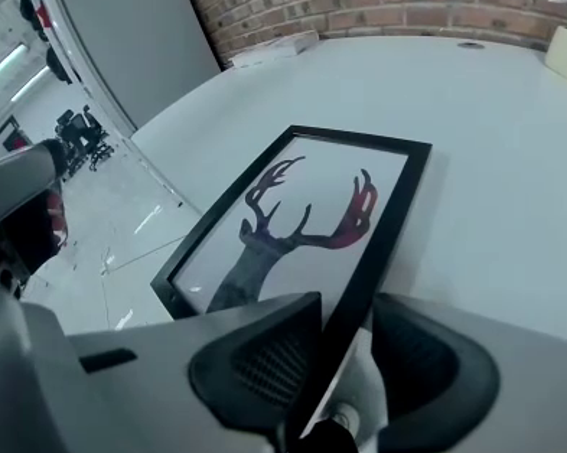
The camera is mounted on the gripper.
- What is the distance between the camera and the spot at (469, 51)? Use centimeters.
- Measured from the camera, the spot at (469, 51) is 22.2 centimeters away.
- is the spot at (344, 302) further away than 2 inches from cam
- Yes
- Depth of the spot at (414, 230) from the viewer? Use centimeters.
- The spot at (414, 230) sits 12.9 centimeters from the camera.
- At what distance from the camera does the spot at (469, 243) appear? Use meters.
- The spot at (469, 243) has a depth from the camera of 0.107 meters.
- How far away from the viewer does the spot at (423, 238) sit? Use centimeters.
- The estimated depth of the spot at (423, 238) from the camera is 12.4 centimeters.
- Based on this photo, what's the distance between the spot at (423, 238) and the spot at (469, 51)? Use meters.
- Measured point to point, the spot at (423, 238) and the spot at (469, 51) are 0.433 meters apart.
